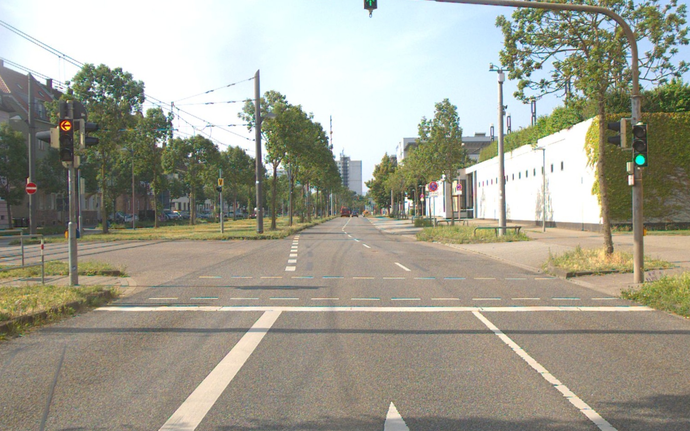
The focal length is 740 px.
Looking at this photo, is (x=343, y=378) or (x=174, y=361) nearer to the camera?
(x=343, y=378)

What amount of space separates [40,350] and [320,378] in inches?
141

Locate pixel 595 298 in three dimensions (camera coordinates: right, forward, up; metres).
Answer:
(4.39, 12.84, -1.40)

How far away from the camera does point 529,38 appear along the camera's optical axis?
682 inches

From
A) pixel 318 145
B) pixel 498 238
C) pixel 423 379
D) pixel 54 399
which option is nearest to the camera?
pixel 54 399

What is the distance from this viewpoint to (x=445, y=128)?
4976 centimetres

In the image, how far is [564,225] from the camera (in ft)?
148

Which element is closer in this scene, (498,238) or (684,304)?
(684,304)

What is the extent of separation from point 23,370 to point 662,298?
9.29 meters

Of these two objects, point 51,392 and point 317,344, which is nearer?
point 51,392

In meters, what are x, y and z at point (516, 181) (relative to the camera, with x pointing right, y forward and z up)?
(13.62, 58.18, 2.60)

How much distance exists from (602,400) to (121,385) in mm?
4114

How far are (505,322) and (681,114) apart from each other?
32.1m

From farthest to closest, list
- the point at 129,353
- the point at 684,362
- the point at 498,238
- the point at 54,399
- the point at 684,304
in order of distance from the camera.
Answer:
the point at 498,238
the point at 684,304
the point at 129,353
the point at 684,362
the point at 54,399

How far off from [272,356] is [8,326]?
3.52m

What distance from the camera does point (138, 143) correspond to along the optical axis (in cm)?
6316

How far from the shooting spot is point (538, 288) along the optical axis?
14.8 m

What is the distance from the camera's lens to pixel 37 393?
250 inches

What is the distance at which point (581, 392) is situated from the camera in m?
6.35

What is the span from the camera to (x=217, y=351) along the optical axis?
321 inches

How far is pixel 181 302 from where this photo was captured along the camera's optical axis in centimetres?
1257

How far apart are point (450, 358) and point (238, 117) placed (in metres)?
42.1

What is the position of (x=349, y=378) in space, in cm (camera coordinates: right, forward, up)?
(4, 687, -144)
